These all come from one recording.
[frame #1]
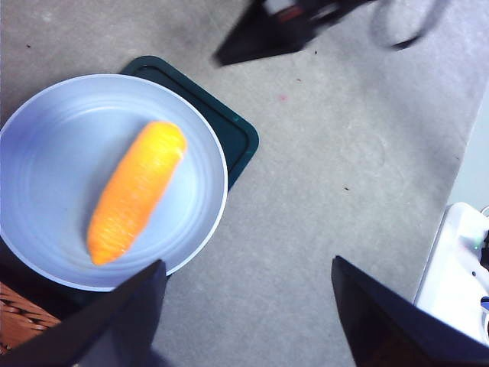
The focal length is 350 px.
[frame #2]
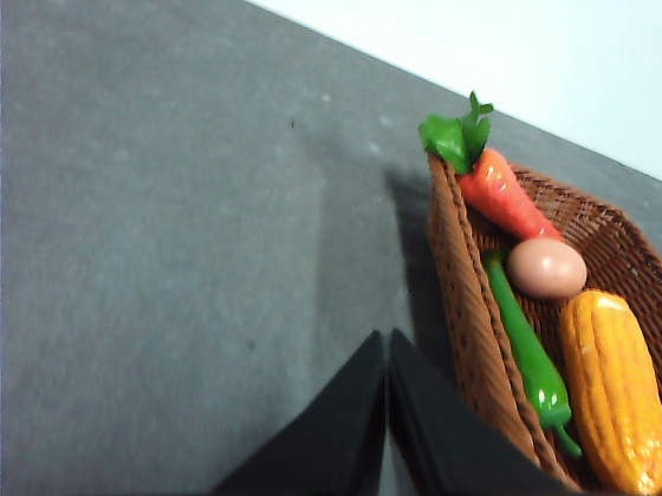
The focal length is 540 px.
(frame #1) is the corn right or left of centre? Left
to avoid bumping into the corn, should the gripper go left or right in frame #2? Left
